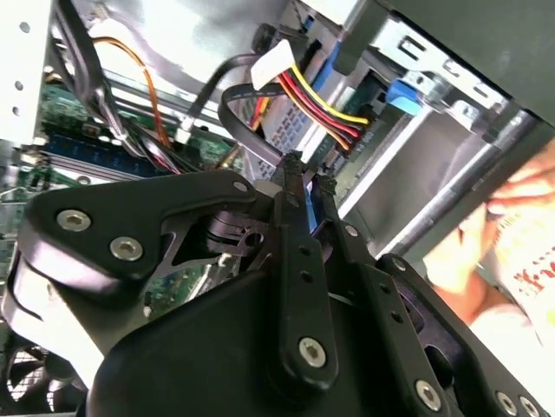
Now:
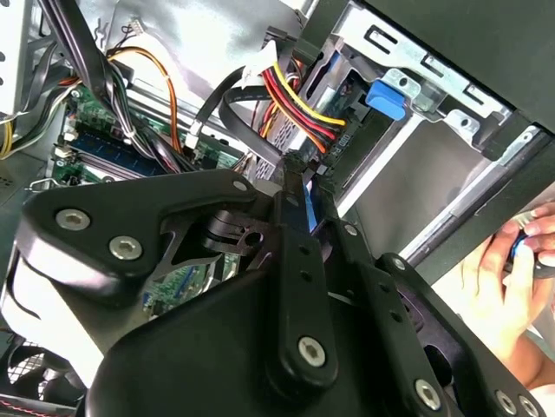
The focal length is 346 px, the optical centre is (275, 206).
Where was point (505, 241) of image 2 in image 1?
hidden
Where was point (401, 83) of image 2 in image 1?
[418, 82]
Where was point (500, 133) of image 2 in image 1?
[497, 119]
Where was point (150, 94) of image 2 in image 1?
[121, 85]
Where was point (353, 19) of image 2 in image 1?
[388, 30]
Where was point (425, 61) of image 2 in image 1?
[446, 64]
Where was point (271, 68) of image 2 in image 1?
[289, 69]
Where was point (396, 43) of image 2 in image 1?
[425, 50]
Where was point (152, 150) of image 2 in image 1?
[143, 149]
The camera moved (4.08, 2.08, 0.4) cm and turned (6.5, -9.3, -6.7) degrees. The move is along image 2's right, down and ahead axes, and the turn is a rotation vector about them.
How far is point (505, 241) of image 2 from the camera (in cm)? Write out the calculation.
In image 1: hidden, so can't triangulate
Estimated depth ≈ 36.9 cm
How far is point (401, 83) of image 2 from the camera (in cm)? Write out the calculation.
In image 1: (418, 82)
Lens distortion: small
With the camera's turn undone = (418, 82) rotated by (-6.5, 9.3, 6.7) degrees = (495, 138)
Parallax in x = 495 − 401 = 94 px
Pixels from centre = 495 − 275 = 220 px
Depth = (focal length × move right − pixels from centre × move ahead) ÷ parallax = (346 × 4.08 − 220 × 0.4) ÷ 94 = (1411.68 − 88) ÷ 94 = 1323.68 ÷ 94 = 14.1 cm
